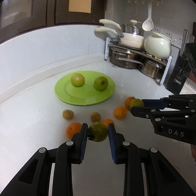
[request] At what distance from the camera does the green fruit at 98,132 appear? Answer in a sentence.
[reply] From where the picture was taken, the green fruit at 98,132 is about 11.3 centimeters away.
[request] Is the spot at pixel 95,127 farther from the camera than the green plate at 71,96? (Y/N)
[reply] N.
[request] Is the separation between the spot at pixel 123,170 and the camera under 30 centimeters? (Y/N)
[reply] Y.
[request] Guess how far the spot at pixel 132,53 is from the lens. Answer in a sentence.
[reply] The camera's distance to the spot at pixel 132,53 comes out to 45.2 centimeters.
[request] How do the spot at pixel 31,135 and the spot at pixel 65,100 compare, which is closer to the camera? Answer in a sentence.
[reply] From the camera's viewpoint, the closer of the spot at pixel 31,135 and the spot at pixel 65,100 is the spot at pixel 31,135.
[request] is the spot at pixel 119,123 more distant from the lens than the spot at pixel 150,83
(Y/N)
[reply] N.
